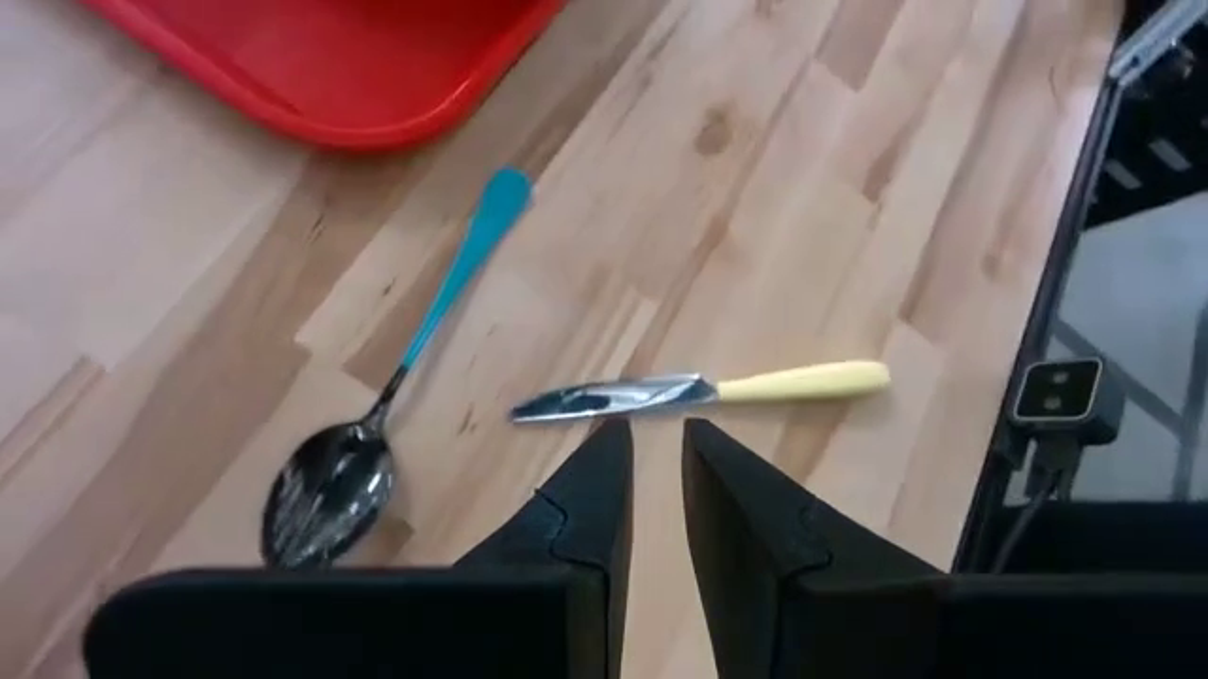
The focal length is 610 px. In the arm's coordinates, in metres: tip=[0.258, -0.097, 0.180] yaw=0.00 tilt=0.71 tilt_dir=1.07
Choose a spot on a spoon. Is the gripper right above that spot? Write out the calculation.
Spoon: pixel (333, 483)
Going straight down, the gripper lands at: (478, 487)
Offset right in the image ≈ -0.059 m
Offset up in the image ≈ 0.000 m
Image right, in the arm's axes = (cos(yaw), sin(yaw)) = (cos(0.00), sin(0.00)) = (1.000, 0.000)
Image up, in the arm's axes = (-sin(yaw), cos(yaw)) = (0.000, 1.000)
Move = offset right * image right + offset up * image up = -0.059 * (1.000, 0.000) + 0.000 * (0.000, 1.000) = (-0.059, 0.000) m
Goal = tip + move = (0.258, -0.097) + (-0.059, 0.000) = (0.199, -0.097) m
Distance to move = sqrt((-0.059)^2 + 0.000^2) = 0.059 m
Lined up (within 0.02 m)? 0.059 >= 0.02, so no
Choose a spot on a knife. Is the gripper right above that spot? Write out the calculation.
Knife: pixel (854, 378)
Going straight down, the gripper lands at: (478, 487)
Offset right in the image ≈ 0.198 m
Offset up in the image ≈ 0.058 m
Image right, in the arm's axes = (cos(yaw), sin(yaw)) = (cos(0.00), sin(0.00)) = (1.000, 0.000)
Image up, in the arm's axes = (-sin(yaw), cos(yaw)) = (0.000, 1.000)
Move = offset right * image right + offset up * image up = 0.198 * (1.000, 0.000) + 0.058 * (0.000, 1.000) = (0.198, 0.058) m
Goal = tip + move = (0.258, -0.097) + (0.198, 0.058) = (0.456, -0.039) m
Distance to move = sqrt(0.198^2 + 0.058^2) = 0.206 m
Lined up (within 0.02 m)? 0.206 >= 0.02, so no
